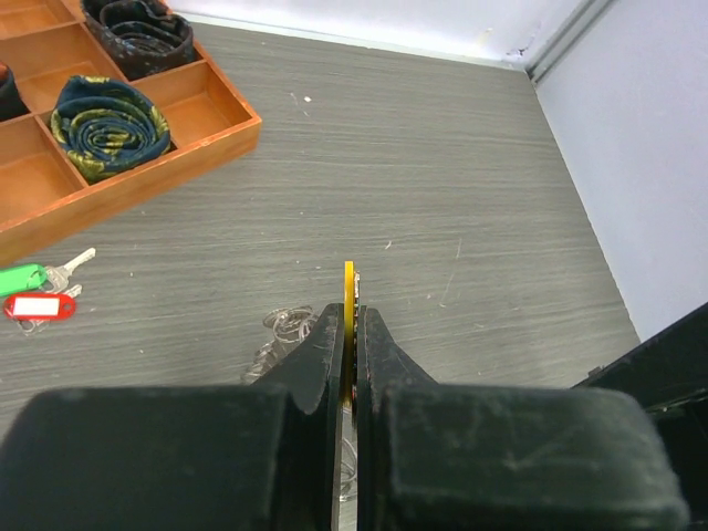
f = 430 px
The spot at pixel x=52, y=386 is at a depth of 0.331 meters.
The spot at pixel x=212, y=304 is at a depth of 0.397 meters.
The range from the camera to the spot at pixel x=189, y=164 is 0.414 meters.
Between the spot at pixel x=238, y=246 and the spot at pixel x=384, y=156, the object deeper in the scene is the spot at pixel x=384, y=156.
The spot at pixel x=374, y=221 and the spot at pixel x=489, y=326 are 0.176 meters apart.
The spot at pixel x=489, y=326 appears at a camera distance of 0.489 meters.
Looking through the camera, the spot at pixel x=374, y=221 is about 0.494 meters away.
